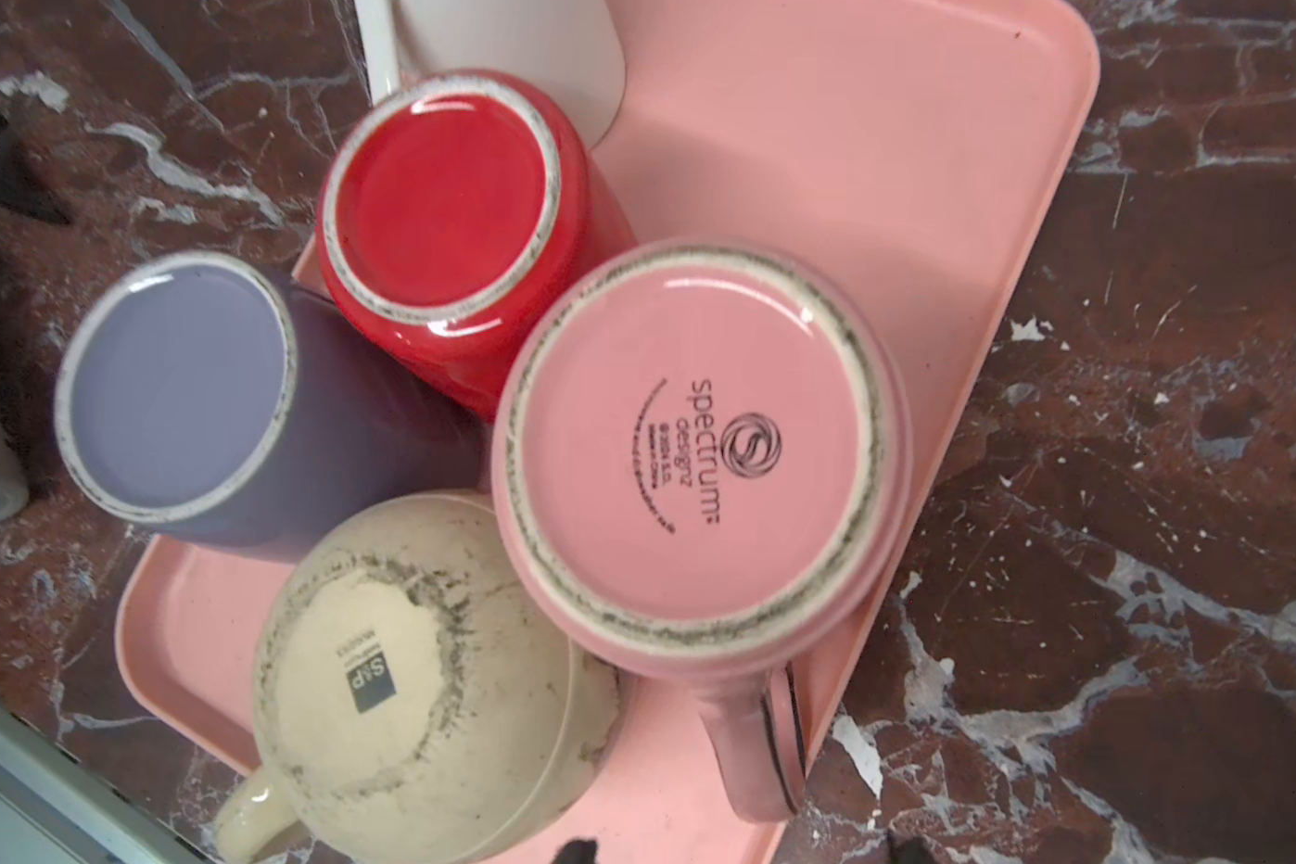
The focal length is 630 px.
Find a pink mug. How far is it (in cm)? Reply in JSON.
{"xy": [705, 432], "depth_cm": 12.5}
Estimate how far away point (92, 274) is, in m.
0.296
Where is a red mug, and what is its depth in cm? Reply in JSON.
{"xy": [470, 212], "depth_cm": 17.4}
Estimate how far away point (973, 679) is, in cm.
22.0
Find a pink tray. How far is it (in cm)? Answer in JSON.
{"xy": [859, 96], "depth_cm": 25.6}
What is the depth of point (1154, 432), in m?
0.225
